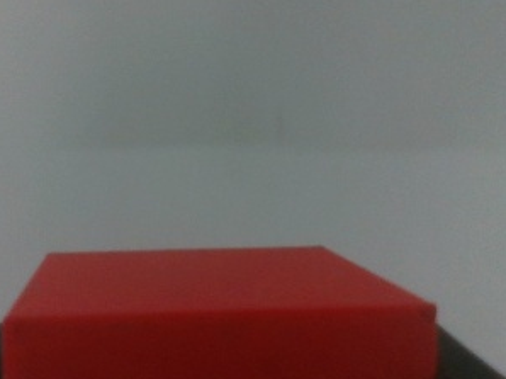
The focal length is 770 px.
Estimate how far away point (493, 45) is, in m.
0.23
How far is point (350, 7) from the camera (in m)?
0.22
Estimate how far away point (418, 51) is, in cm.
22.4
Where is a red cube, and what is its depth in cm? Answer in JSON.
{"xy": [211, 367], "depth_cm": 9.3}
